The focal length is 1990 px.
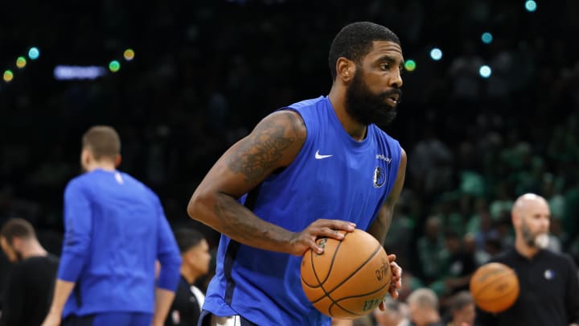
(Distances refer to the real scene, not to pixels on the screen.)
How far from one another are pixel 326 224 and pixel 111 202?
609 cm

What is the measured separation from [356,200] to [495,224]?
16.9 metres

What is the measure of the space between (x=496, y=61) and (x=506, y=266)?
15.8m

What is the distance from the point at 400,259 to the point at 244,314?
17.6 meters

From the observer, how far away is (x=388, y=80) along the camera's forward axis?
8.55 m

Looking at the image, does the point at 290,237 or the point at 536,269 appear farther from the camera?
the point at 536,269

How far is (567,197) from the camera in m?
25.6

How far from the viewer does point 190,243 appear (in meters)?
17.1

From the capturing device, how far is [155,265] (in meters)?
14.7

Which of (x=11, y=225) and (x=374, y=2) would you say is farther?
(x=374, y=2)

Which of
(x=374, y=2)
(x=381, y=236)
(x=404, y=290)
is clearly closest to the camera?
(x=381, y=236)

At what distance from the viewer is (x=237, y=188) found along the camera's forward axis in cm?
818

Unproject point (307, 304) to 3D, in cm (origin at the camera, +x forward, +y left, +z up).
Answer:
(866, -8, -62)

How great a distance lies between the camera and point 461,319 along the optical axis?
18.5 metres

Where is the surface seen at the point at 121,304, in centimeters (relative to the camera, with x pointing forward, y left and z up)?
(1362, 115, -97)

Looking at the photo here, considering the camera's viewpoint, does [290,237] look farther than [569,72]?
No

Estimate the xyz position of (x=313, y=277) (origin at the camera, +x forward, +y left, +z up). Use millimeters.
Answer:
(7914, -94, -455)

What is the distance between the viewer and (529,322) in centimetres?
1528

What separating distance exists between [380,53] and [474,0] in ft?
81.7

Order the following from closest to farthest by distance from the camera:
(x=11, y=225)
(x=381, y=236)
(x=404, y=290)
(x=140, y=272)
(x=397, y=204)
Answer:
(x=381, y=236), (x=140, y=272), (x=11, y=225), (x=404, y=290), (x=397, y=204)

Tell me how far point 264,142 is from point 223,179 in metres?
0.22

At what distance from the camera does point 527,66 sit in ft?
102

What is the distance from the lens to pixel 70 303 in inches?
533
